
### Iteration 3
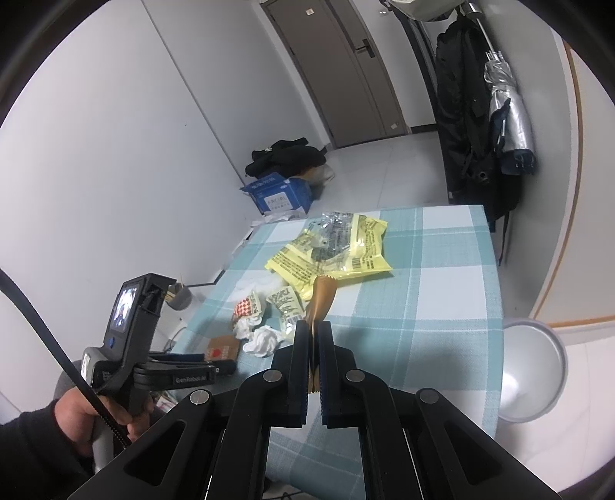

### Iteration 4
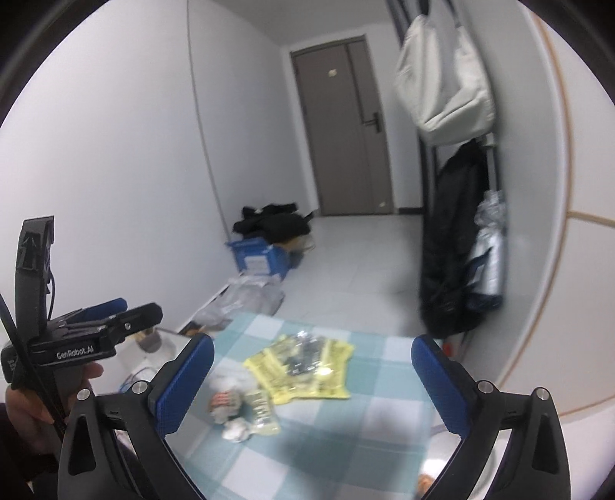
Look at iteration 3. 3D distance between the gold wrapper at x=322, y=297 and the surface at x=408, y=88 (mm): 2395
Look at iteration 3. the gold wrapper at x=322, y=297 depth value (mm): 126
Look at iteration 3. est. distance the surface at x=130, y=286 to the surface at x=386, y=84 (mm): 2430
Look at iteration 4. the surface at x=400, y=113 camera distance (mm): 1796
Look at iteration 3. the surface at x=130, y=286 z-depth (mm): 175
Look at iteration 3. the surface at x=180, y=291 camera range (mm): 806
